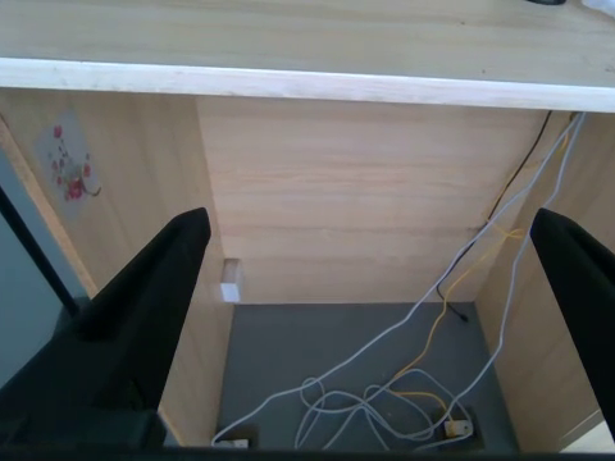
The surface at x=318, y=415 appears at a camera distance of 106.4 centimeters.
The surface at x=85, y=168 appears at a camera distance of 43.8 centimeters.
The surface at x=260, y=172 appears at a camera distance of 92.6 centimeters.
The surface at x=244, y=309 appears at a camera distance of 125.1 centimeters.
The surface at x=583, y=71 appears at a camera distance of 27.9 centimeters.
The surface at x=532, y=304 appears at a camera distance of 95.8 centimeters.
